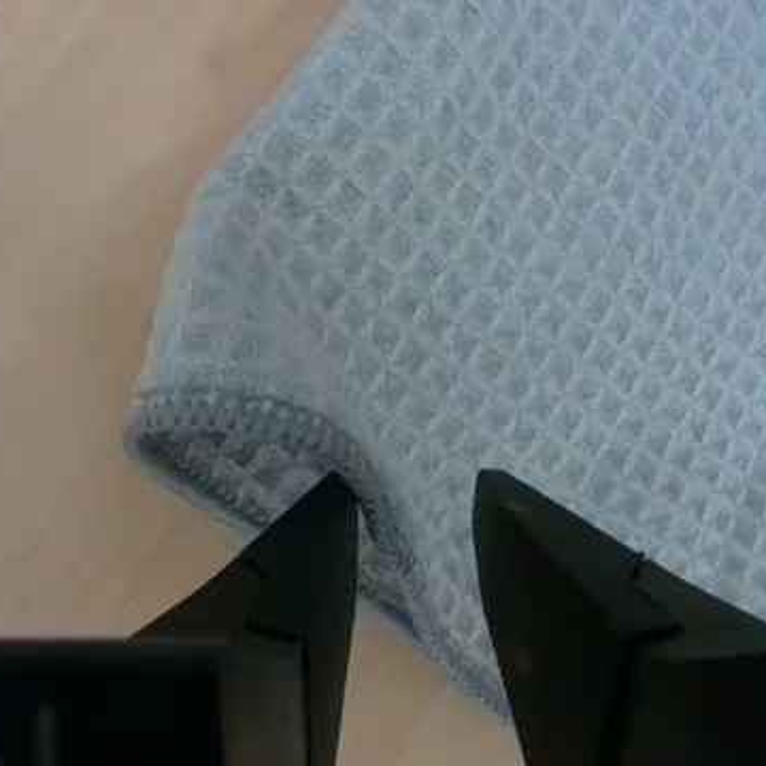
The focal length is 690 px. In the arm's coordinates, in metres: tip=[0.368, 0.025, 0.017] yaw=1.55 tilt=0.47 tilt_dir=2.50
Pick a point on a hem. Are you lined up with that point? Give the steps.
Hem: pixel (401, 558)
Spot straight below the gripper: (390, 501)
Offset right in the picture ≈ 0.003 m
Offset up in the picture ≈ -0.011 m
Picture right, in the arm's axes = (cos(yaw), sin(yaw)) = (cos(1.55), sin(1.55)) = (0.021, 1.000)
Picture up, in the arm's axes = (-sin(yaw), cos(yaw)) = (-1.000, 0.021)
Move = offset right · picture right + offset up · picture up = 0.003 · (0.021, 1.000) + (-0.011) · (-1.000, 0.021) = (0.011, 0.003) m
New position = tip + move = (0.368, 0.025) + (0.011, 0.003) = (0.379, 0.028) m
Distance to move = √(0.011² + 0.003²) = 0.011 m
Lined up (within 0.02 m)? 0.011 < 0.02, so yes
